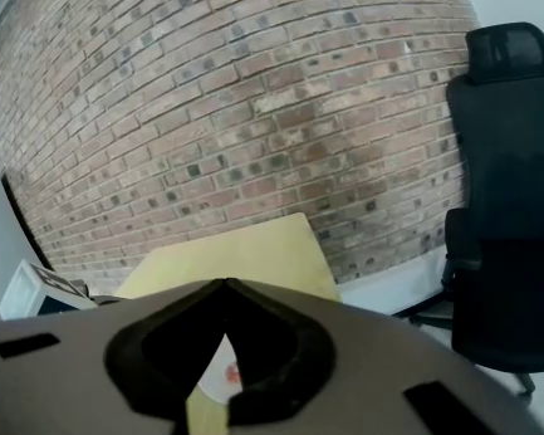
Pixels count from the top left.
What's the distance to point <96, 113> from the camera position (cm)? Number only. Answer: 42.3
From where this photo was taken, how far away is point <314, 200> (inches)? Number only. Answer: 25.0
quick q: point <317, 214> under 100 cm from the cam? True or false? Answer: True
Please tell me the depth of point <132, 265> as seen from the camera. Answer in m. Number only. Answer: 0.741
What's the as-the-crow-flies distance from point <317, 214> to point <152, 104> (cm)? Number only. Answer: 65.8
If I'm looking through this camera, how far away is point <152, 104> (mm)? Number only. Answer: 446
